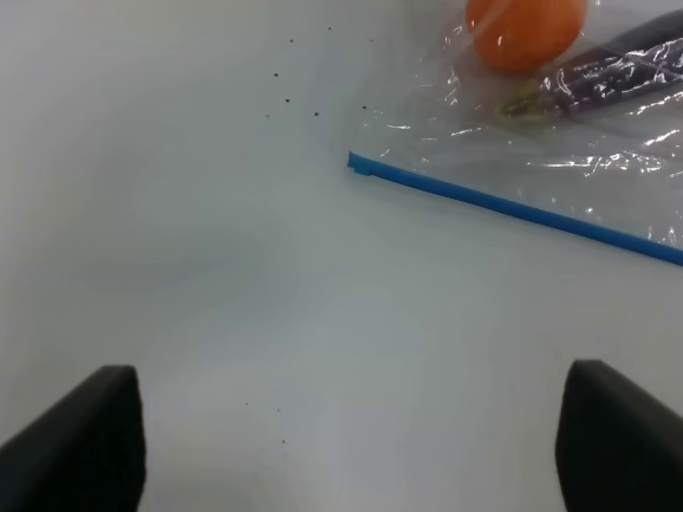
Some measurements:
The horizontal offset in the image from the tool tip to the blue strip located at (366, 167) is 18 mm to the right.
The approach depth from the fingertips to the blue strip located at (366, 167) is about 286 mm.
